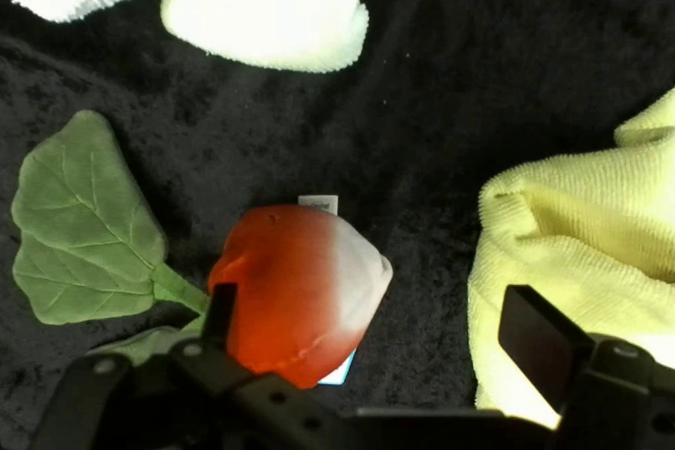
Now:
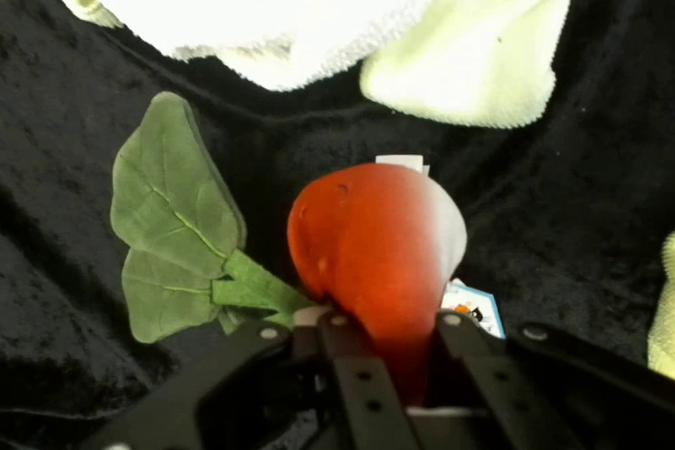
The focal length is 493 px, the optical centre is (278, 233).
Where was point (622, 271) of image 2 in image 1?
[448, 220]
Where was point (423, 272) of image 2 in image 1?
moved
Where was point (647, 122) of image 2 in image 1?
[469, 69]
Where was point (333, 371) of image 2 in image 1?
on the gripper
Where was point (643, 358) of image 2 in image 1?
[464, 302]
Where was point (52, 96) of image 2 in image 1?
out of view
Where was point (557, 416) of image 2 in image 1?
on the gripper
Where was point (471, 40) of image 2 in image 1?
out of view
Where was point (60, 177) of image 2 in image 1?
out of view
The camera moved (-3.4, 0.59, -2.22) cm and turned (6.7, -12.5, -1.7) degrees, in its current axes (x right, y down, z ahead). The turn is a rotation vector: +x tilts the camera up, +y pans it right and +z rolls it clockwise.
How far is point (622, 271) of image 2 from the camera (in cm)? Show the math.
Same point in image 1: (448, 220)
Lens distortion: small
Corrected for the turn = (448, 220) rotated by (-6.7, 12.5, 1.7) degrees = (581, 287)
Disparity in x = 581 - 622 = -41 px
Pixels from centre = 581 - 278 = 303 px
Depth = (focal length * move right - pixels from centre * move ahead) / disparity = (493 * (-3.4) - 303 * (-2.22)) / (-41) = (-1676.2 - (-672.66)) / (-41) = -1003.54 / (-41) = 24.5 cm
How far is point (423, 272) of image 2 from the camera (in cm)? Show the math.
Same point in image 1: it moved, so can't triangulate
Depth ≈ 13.0 cm
